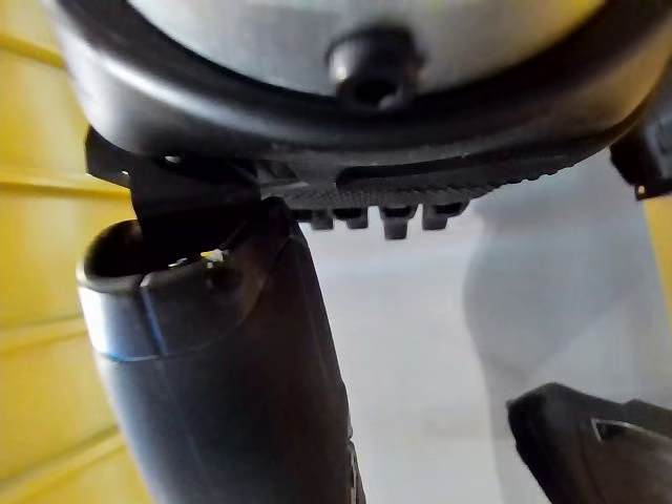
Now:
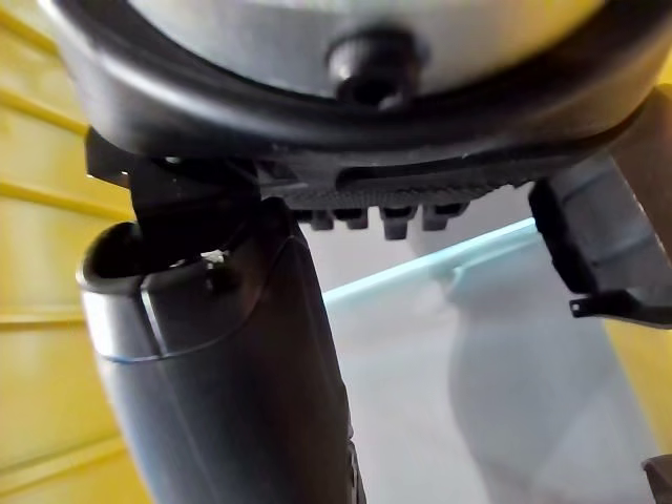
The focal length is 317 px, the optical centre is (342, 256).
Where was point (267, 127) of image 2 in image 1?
moved
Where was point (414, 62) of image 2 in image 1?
on the gripper
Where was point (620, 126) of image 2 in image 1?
on the gripper
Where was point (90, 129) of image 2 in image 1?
on the gripper
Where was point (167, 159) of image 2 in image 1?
on the gripper
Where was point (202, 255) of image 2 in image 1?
on the gripper
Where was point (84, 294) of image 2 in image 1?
on the gripper
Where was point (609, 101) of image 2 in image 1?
on the gripper
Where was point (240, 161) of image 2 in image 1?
on the gripper
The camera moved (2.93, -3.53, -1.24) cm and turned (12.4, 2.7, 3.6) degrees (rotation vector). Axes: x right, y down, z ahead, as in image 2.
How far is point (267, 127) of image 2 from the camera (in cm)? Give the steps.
Match in image 1: it moved, so can't triangulate
Depth ≈ 5.5 cm
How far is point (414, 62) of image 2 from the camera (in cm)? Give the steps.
Match in image 1: it moves with the camera, so can't triangulate
Depth ≈ 5.1 cm
